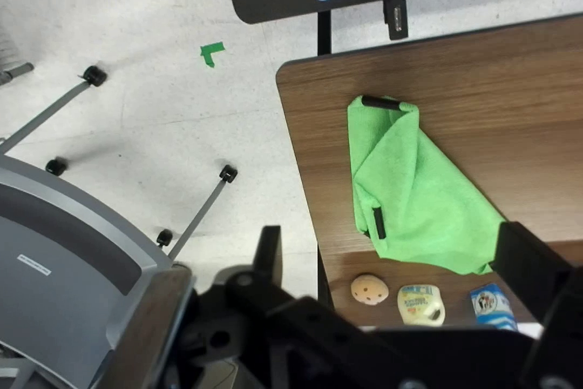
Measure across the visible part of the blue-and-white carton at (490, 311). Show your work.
Actual size ≈ 5.0 cm
Opposite edges: (475, 317), (509, 305)
Apparent size = √((509 − 475)² + (317 − 305)²) = 36 px
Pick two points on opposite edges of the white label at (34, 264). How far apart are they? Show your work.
Actual size ≈ 7.8 cm
Opposite edges: (18, 255), (49, 273)
Apparent size = √((49 − 18)² + (273 − 255)²) = 36 px
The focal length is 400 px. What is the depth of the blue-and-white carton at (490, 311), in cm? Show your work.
Distance from the camera = focal length × actual size ÷ apparent size = 400 × 5.0 ÷ 36 = 55.6 cm
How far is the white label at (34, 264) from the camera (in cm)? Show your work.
Distance from the camera = focal length × actual size ÷ apparent size = 400 × 7.8 ÷ 36 = 86.7 cm
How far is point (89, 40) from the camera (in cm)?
126.8
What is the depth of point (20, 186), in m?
0.942
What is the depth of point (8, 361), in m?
0.939
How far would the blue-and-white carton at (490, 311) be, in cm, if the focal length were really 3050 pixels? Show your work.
Distance from the camera = focal length × actual size ÷ apparent size = 3050 × 5.0 ÷ 36 = 423.6 cm
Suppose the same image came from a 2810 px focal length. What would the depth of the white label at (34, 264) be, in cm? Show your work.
Distance from the camera = focal length × actual size ÷ apparent size = 2810 × 7.8 ÷ 36 = 608.8 cm
